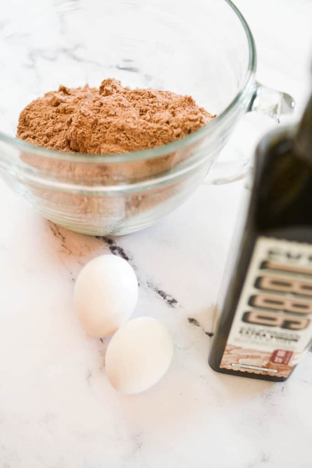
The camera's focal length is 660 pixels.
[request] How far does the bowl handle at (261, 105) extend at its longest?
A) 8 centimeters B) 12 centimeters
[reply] A
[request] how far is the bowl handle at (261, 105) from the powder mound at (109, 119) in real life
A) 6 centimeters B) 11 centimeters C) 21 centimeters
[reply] B
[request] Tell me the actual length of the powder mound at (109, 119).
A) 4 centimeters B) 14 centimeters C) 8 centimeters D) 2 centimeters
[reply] B
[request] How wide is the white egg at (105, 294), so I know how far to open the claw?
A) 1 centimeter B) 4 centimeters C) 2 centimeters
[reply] B
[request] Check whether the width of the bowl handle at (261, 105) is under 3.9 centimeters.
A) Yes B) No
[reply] A
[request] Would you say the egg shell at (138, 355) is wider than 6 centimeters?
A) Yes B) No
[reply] B
